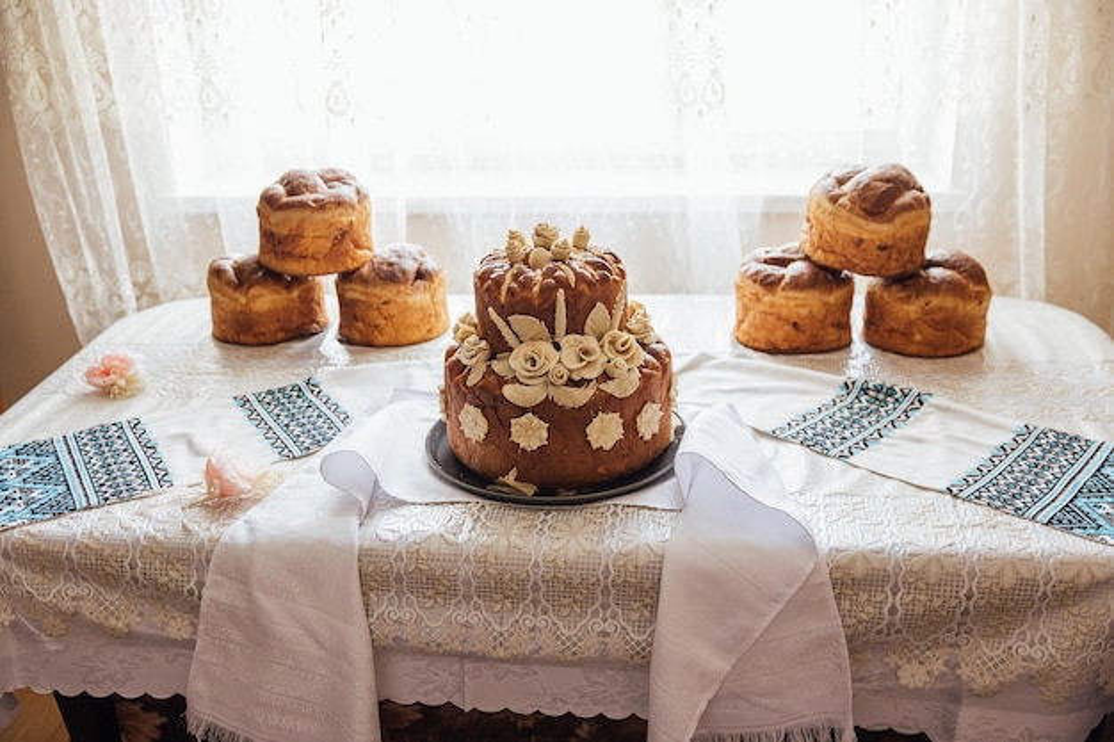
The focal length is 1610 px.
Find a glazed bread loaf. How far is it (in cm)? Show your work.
Pixel: (556, 371)
Edges: (541, 225), (566, 491)
Span in pixels = sqrt((566 - 541)^2 + (491 - 225)^2) = 267 px
True span ≈ 30.9 cm
Depth = focal length * true span / span in pixels = 1610 * 30.9 / 267 = 186.3 cm
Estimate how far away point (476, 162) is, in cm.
283.6
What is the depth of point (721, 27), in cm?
260.3
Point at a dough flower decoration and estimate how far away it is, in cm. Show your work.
Pixel: (566, 358)
Edges: (461, 358), (643, 353)
Span in pixels = sqrt((643 - 461)^2 + (358 - 353)^2) = 182 px
True span ≈ 20.6 cm
Depth = focal length * true span / span in pixels = 1610 * 20.6 / 182 = 182.2 cm
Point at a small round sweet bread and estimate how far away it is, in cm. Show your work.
Pixel: (929, 308)
Edges: (863, 328), (992, 290)
Span in pixels = sqrt((992 - 863)^2 + (328 - 290)^2) = 134 px
True span ≈ 18.9 cm
Depth = focal length * true span / span in pixels = 1610 * 18.9 / 134 = 227.1 cm
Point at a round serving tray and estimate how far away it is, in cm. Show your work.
Pixel: (543, 499)
Edges: (429, 467), (670, 472)
Span in pixels = sqrt((670 - 429)^2 + (472 - 467)^2) = 241 px
True span ≈ 28.6 cm
Depth = focal length * true span / span in pixels = 1610 * 28.6 / 241 = 191.1 cm
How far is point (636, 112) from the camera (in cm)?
275.4
